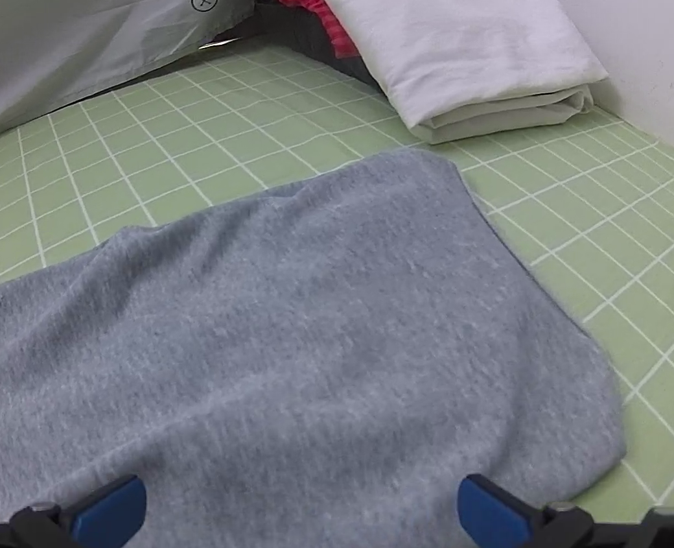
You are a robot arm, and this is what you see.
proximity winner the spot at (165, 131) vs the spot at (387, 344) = spot at (387, 344)
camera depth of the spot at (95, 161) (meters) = 0.361
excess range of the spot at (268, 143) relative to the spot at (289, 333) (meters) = 0.153
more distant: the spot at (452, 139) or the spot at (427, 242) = spot at (452, 139)
